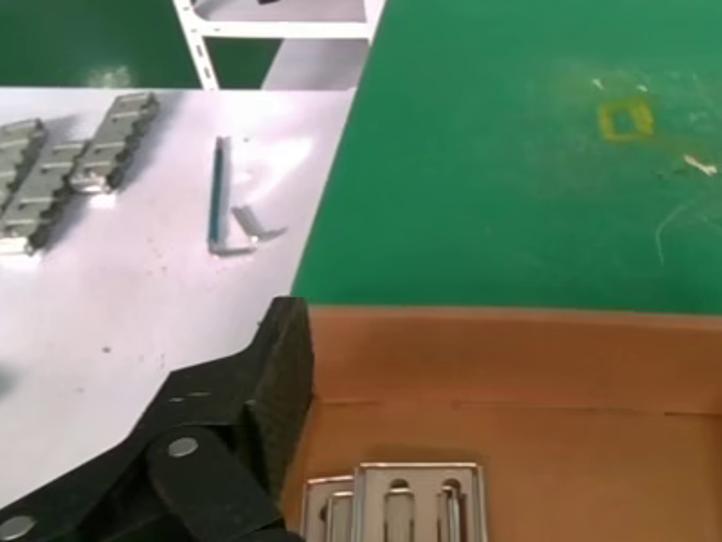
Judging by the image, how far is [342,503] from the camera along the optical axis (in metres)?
0.295

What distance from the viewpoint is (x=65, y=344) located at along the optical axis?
1.798ft

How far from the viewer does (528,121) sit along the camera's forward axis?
0.450 metres

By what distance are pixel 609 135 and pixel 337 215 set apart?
16.0 centimetres

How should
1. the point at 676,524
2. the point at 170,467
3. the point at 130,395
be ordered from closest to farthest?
the point at 170,467, the point at 676,524, the point at 130,395

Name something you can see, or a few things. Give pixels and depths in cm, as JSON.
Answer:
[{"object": "box", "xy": [533, 341], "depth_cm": 29.3}]

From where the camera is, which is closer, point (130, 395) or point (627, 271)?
point (627, 271)

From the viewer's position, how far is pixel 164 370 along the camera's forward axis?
20.45 inches

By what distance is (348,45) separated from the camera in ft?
6.096

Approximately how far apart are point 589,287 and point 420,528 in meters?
0.146

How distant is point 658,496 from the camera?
28.4cm

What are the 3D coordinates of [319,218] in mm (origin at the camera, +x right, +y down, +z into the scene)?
(-20, -27, 420)

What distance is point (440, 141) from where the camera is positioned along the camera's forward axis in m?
0.449

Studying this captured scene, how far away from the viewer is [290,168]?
645 millimetres

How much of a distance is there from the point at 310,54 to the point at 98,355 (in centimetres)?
142.9

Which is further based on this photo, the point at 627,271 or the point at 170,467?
the point at 627,271

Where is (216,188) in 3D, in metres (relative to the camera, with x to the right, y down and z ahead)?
(-0.109, -0.065, 0.639)

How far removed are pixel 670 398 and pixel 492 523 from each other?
8.7 centimetres
